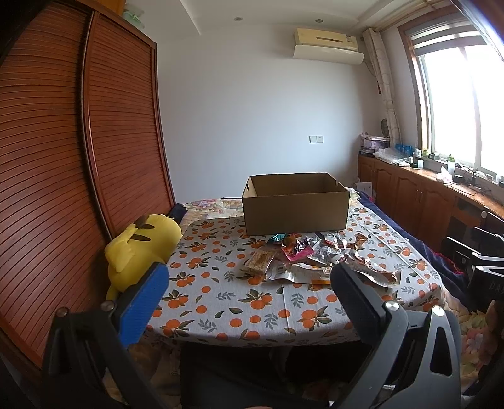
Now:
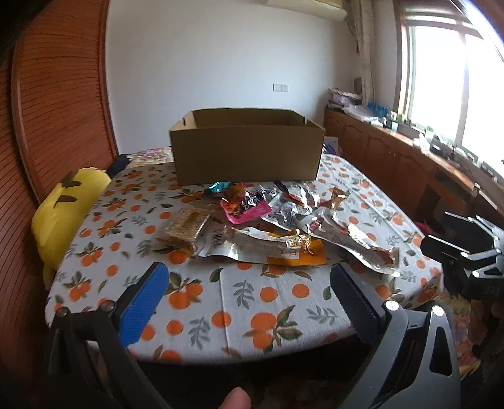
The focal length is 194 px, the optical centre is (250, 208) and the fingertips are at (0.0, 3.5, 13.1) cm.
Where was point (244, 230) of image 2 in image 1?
[297, 264]
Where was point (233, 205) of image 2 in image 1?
[289, 249]
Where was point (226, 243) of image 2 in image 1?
[286, 271]
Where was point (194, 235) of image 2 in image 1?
[265, 267]
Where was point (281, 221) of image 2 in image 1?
[320, 258]
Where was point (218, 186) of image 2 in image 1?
[277, 236]
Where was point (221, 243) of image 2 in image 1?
[282, 272]
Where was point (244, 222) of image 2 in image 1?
[297, 259]
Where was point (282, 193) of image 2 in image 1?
[321, 240]
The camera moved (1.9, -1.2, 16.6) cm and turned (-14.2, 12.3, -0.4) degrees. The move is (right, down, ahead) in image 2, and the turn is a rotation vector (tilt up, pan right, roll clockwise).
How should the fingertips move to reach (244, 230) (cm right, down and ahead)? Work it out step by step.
Match in image 1: (297, 264)
Lens distortion: too large to triangulate
Estimated depth ≈ 27.4 cm
Right of the camera = (x - centre x) · depth / focal length = (244 - 250) · 27.4 / 194 = -0.8 cm
Down from the camera = (y - centre y) · depth / focal length = (230 - 208) · 27.4 / 194 = 3.1 cm
Offset = (right, down, depth) - fingertips = (-0.8, 3.1, 27.4) - (0.0, 3.5, 13.1) = (-0.8, -0.4, 14.3) cm
Would closing now pinch that exact spot? no
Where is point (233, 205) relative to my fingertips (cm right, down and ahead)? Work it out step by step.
Match in image 1: (289, 249)
Lens distortion: too large to triangulate
Estimated depth ≈ 29.9 cm
Right of the camera = (x - centre x) · depth / focal length = (233 - 250) · 29.9 / 194 = -2.6 cm
Down from the camera = (y - centre y) · depth / focal length = (205 - 208) · 29.9 / 194 = -0.5 cm
Offset = (right, down, depth) - fingertips = (-2.6, -0.5, 29.9) - (0.0, 3.5, 13.1) = (-2.6, -4.0, 16.8) cm
Would closing now pinch that exact spot? no
